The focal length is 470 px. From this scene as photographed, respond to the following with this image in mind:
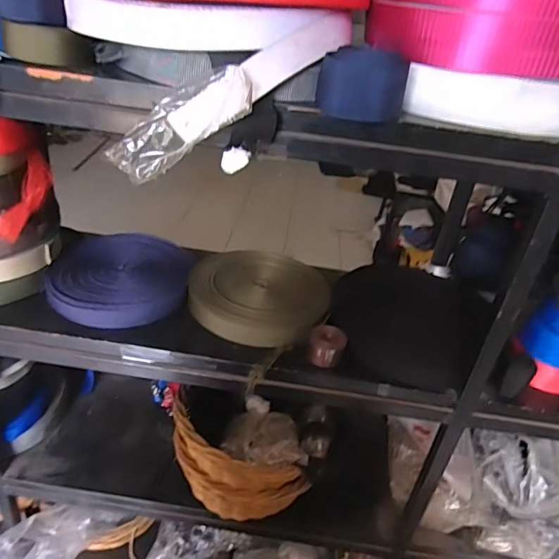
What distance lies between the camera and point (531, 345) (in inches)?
20.36

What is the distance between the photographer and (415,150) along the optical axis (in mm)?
365

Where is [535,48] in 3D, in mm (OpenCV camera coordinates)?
(192, -173, 351)

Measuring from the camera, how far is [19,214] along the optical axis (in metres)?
0.49

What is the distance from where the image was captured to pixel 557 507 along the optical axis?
1.932 feet

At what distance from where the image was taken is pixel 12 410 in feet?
2.12

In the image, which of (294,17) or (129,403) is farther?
(129,403)

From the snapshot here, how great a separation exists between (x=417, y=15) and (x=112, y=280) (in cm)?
41.7

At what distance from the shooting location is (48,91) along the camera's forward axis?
0.36 m

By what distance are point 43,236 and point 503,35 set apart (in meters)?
0.50

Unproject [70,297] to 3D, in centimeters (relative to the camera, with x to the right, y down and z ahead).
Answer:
(-23.3, 2.0, 52.1)

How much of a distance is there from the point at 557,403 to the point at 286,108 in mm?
454

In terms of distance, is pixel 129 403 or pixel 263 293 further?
pixel 129 403

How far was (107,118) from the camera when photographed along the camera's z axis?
0.39m

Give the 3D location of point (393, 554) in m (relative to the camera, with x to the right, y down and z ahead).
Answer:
(0.156, 0.374, 0.636)

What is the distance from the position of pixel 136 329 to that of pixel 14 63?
0.904ft

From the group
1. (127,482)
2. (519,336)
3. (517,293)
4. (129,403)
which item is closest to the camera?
(517,293)

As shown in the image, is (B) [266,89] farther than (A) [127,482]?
No

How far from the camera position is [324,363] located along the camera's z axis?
1.670 ft

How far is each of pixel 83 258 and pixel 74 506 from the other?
368 mm

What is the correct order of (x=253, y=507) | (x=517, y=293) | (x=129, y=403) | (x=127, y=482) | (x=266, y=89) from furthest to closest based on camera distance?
(x=129, y=403) → (x=127, y=482) → (x=253, y=507) → (x=517, y=293) → (x=266, y=89)

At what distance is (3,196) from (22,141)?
0.06 meters

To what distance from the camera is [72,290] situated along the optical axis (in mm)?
532
